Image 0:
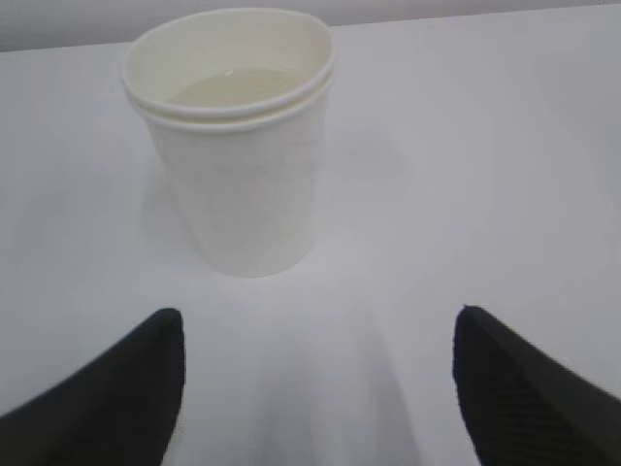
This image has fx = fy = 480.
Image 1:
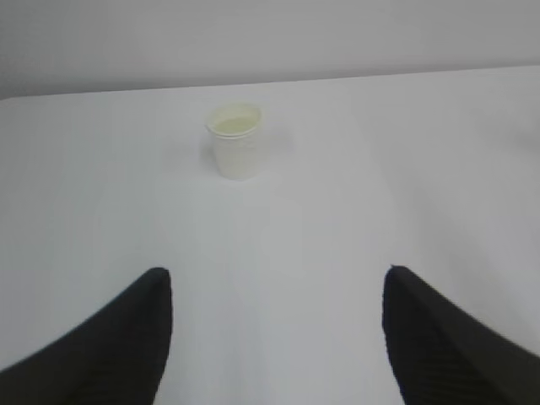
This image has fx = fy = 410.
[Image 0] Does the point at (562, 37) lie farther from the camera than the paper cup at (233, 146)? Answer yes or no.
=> Yes.
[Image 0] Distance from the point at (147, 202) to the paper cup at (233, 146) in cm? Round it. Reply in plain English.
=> Measured point to point, the paper cup at (233, 146) and the point at (147, 202) are 11cm apart.
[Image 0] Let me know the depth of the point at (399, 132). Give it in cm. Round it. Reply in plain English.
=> By my estimate, the point at (399, 132) is 28cm from the camera.
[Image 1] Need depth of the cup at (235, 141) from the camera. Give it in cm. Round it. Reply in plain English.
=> The depth of the cup at (235, 141) is 50cm.
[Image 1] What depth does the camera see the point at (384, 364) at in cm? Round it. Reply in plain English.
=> The camera sees the point at (384, 364) at a depth of 38cm.
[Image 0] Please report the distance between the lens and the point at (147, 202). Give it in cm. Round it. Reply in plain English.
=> From where the picture was taken, the point at (147, 202) is about 23cm away.
